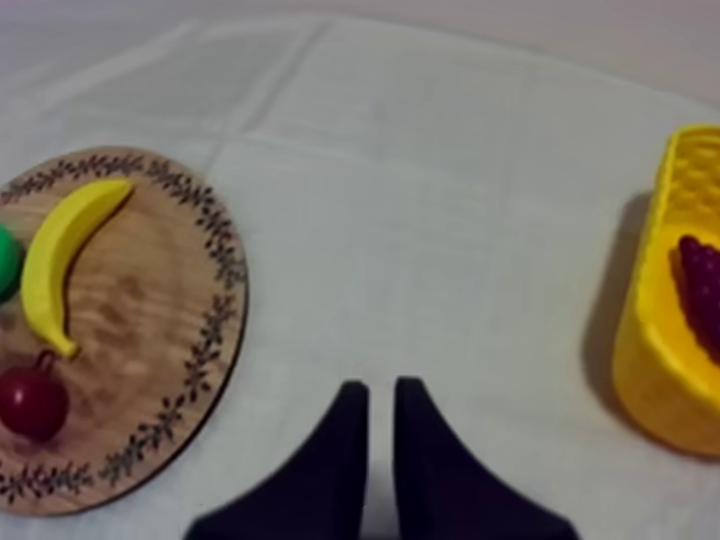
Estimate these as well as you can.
Which one is more in the foreground, pixel (658, 50) or the yellow basket at (640, 359)? Answer in a sentence.
In the depth comparison of pixel (658, 50) and the yellow basket at (640, 359), the closer one is the yellow basket at (640, 359).

Which one is more in the foreground, pixel (280, 376) or pixel (548, 76)? Answer in a sentence.
In the depth comparison of pixel (280, 376) and pixel (548, 76), the closer one is pixel (280, 376).

Which one is more in the foreground, pixel (673, 405) or pixel (88, 183)? Answer in a sentence.
In the depth comparison of pixel (673, 405) and pixel (88, 183), the closer one is pixel (673, 405).

Please report the distance between the lens and pixel (367, 165). Answer in a sentence.
Pixel (367, 165) has a depth from the camera of 0.435 m.

What's the depth to pixel (125, 220)? Answer in a sentence.
The image puts pixel (125, 220) at a depth of 0.408 m.

